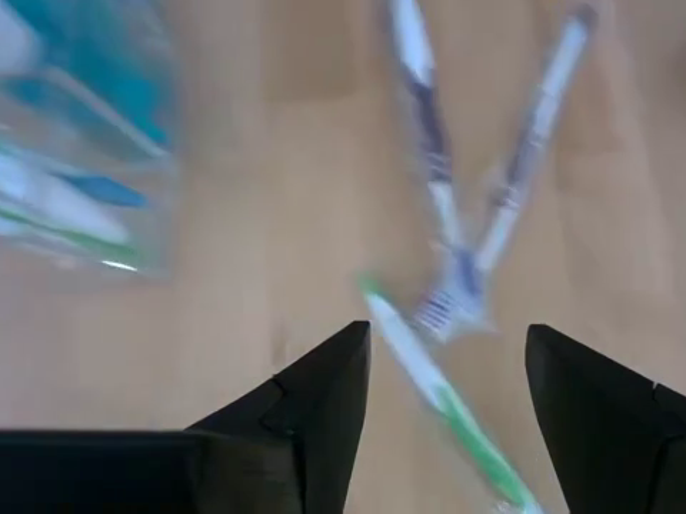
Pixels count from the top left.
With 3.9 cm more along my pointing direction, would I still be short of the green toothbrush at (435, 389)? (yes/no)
yes
